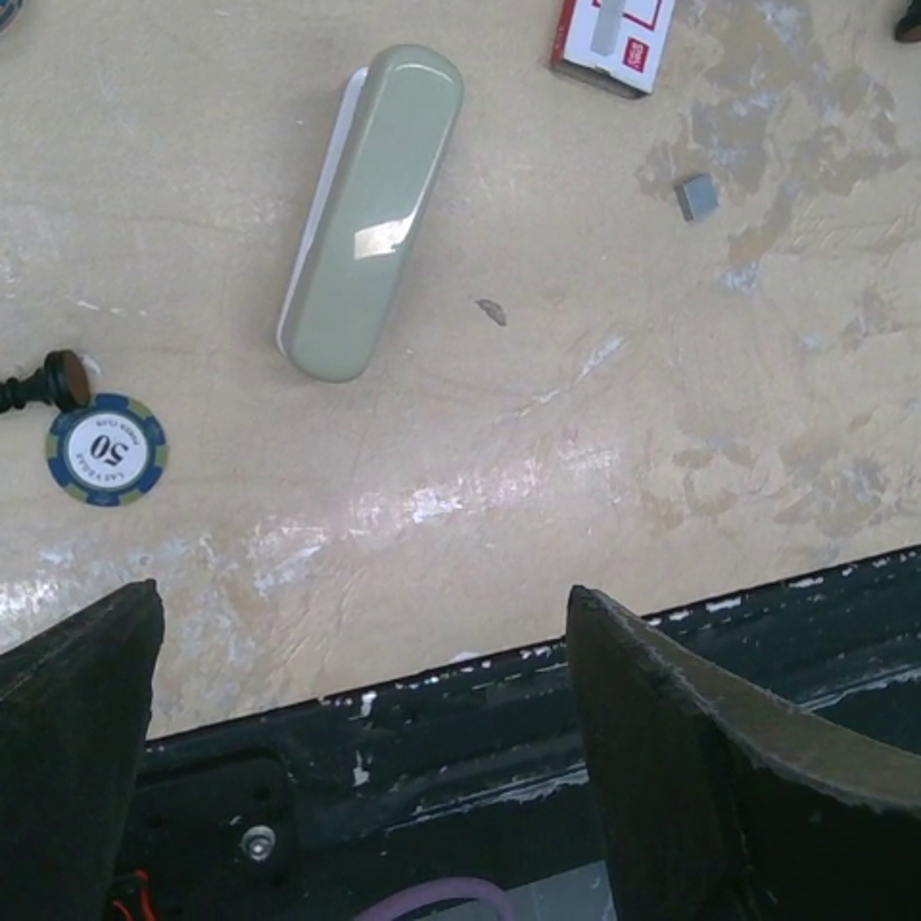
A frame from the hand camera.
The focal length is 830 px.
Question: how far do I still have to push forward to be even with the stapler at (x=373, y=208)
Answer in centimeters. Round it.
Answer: around 14 centimeters

